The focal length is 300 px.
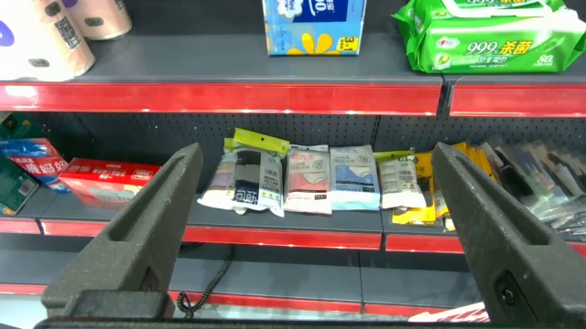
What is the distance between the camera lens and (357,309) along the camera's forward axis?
3.406ft

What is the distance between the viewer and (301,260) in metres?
1.098

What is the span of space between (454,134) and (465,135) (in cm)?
3.3

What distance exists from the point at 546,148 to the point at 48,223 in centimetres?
137.0

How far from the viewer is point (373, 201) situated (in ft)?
2.448

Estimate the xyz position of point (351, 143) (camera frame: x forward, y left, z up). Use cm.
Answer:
(87.4, -17.8, 5.4)

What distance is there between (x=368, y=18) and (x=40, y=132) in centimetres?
78.6

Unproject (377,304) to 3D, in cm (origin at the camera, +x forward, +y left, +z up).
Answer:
(101.8, -29.9, -48.5)

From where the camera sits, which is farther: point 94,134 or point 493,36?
point 94,134

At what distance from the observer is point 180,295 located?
3.332 feet

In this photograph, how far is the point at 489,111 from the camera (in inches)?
15.79

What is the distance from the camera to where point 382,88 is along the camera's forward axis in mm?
396

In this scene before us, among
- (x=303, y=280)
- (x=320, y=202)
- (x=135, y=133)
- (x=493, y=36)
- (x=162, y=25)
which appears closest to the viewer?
(x=493, y=36)

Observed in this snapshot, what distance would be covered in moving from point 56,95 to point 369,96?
44.8 cm

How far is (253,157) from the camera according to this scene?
0.814 meters

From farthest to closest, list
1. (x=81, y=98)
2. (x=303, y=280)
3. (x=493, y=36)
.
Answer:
(x=303, y=280), (x=81, y=98), (x=493, y=36)

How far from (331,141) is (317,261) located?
48.1 cm

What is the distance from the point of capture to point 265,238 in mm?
749

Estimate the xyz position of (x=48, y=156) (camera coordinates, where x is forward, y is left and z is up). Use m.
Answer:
(0.737, 0.589, 0.014)

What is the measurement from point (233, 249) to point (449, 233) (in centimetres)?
71.8

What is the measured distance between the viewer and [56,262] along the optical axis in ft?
3.608

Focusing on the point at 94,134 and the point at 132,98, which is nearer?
the point at 132,98
